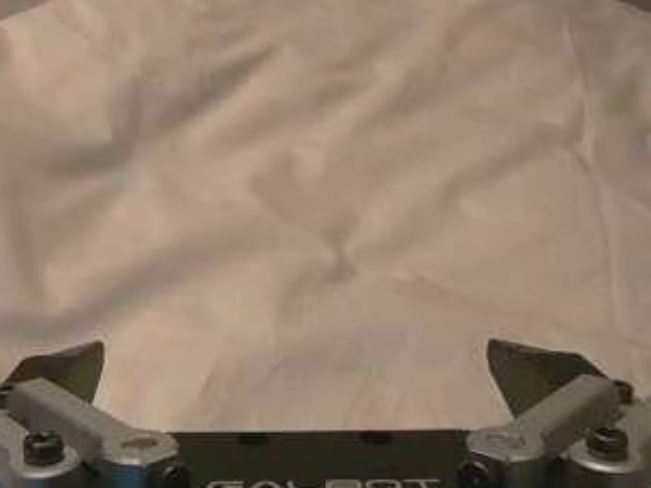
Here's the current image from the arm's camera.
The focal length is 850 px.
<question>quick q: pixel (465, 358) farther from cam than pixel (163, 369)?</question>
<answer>yes</answer>
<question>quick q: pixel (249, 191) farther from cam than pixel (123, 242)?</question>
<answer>yes</answer>
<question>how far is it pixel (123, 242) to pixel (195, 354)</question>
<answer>About 0.085 metres.</answer>
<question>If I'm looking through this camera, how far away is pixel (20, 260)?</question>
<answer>It's about 0.389 metres away.</answer>
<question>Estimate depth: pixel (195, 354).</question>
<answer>I'd say 0.390 metres.</answer>
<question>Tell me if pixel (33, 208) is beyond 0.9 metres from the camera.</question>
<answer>no</answer>
